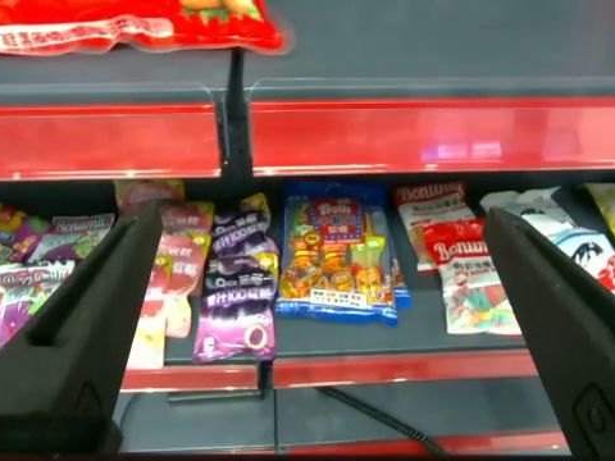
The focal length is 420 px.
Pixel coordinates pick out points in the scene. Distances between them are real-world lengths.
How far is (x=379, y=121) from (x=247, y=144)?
72 mm

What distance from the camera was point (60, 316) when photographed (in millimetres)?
84

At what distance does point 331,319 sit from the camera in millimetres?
540

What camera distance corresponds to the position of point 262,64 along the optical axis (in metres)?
0.233

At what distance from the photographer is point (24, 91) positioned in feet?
0.697

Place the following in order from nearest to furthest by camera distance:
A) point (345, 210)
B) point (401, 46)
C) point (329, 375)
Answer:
point (401, 46) → point (329, 375) → point (345, 210)

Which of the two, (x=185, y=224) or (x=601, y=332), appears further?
(x=185, y=224)

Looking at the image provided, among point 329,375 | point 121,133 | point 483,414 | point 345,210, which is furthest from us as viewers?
point 483,414

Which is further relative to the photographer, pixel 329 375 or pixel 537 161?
pixel 329 375

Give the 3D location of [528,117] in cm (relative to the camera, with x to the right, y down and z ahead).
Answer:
(11.6, -6.0, 22.7)

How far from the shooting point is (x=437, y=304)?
581 mm

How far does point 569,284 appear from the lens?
96 millimetres

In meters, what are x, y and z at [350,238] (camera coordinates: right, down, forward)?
(0.058, 0.012, 0.595)

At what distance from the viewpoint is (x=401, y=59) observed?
23.8cm

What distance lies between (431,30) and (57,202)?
633 mm

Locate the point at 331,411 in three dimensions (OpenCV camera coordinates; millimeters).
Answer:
(45, 367, 849)

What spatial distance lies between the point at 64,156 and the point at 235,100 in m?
0.097

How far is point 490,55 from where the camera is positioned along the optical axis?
24.3cm

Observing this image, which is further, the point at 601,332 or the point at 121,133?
the point at 121,133

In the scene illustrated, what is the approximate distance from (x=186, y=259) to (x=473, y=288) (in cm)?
39.3

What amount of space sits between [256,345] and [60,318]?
46.0 centimetres

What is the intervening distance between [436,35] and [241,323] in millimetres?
404

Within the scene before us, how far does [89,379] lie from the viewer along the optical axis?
0.080 metres
